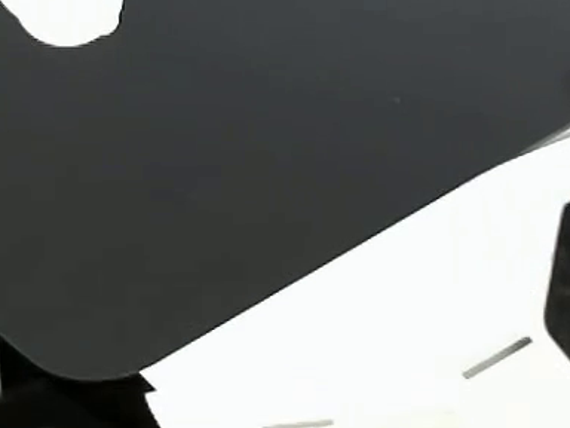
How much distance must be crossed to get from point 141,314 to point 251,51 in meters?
0.183

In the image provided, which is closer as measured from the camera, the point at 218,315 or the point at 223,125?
the point at 223,125

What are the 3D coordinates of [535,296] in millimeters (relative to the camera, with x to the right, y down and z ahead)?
(145, 47, 704)

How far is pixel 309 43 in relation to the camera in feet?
1.784

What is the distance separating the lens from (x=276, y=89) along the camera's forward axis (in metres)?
0.556

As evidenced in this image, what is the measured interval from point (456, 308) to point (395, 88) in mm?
176

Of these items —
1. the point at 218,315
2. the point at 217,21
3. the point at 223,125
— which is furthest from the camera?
the point at 218,315

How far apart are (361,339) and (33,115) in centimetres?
26.8

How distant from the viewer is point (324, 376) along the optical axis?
71.2cm

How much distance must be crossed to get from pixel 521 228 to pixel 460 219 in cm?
3.8

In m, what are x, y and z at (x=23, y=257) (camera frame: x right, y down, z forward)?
(-0.143, 0.025, 0.588)

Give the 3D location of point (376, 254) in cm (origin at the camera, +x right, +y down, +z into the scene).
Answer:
(4.9, 2.2, 65.1)

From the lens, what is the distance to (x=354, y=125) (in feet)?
1.919

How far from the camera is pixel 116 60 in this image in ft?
1.708

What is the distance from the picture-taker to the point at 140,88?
1.754 feet

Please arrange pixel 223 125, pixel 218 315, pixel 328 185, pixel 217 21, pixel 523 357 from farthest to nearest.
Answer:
1. pixel 523 357
2. pixel 218 315
3. pixel 328 185
4. pixel 223 125
5. pixel 217 21

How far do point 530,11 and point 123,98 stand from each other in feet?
0.672

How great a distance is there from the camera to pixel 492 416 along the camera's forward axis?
77.0 cm

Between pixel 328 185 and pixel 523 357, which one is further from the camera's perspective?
pixel 523 357

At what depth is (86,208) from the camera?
0.576 metres

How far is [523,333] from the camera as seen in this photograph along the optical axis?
0.726 metres

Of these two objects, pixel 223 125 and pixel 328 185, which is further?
pixel 328 185

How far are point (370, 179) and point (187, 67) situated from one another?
0.431 feet
